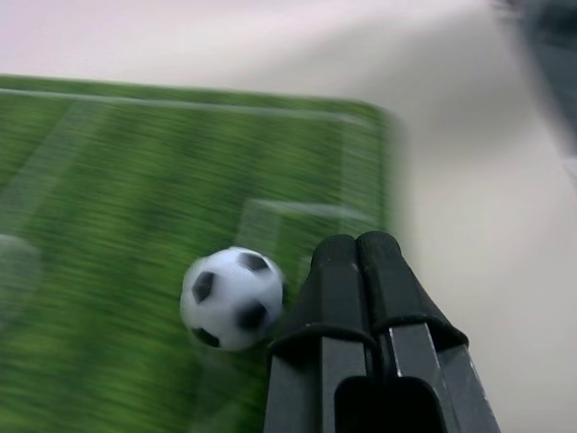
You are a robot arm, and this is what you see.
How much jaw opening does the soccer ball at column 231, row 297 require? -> approx. 2.3 centimeters
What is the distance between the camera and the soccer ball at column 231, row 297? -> approx. 8.7 centimeters
